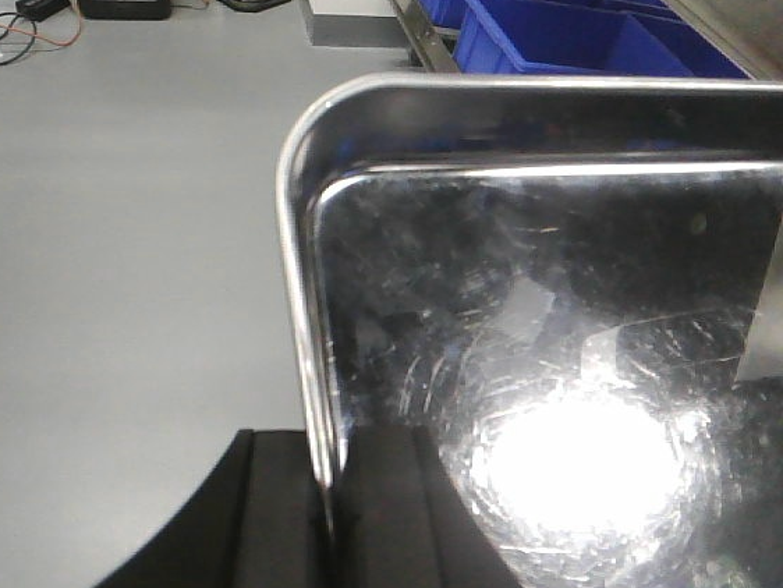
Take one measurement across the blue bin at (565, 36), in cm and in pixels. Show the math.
Real span ≈ 48.7 cm
Edges: (461, 31), (659, 41)
Span in the image = √((659 - 461)² + (41 - 31)²) = 198 px
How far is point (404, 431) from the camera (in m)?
0.111
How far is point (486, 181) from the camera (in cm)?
20.6
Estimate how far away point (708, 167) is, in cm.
24.0
